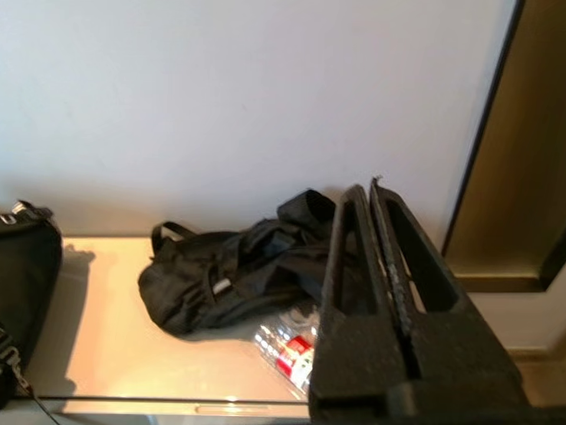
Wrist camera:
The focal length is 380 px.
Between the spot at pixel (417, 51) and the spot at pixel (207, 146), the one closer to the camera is the spot at pixel (417, 51).
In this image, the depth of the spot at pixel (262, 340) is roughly 61.6 cm.
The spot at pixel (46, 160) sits 74.4 cm from the camera.
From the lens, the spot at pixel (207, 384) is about 63.4 cm away.
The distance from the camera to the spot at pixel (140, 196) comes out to 78.4 cm.
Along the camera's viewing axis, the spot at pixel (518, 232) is 75.0 cm out.
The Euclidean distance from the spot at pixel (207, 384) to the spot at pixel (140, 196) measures 38.3 cm.
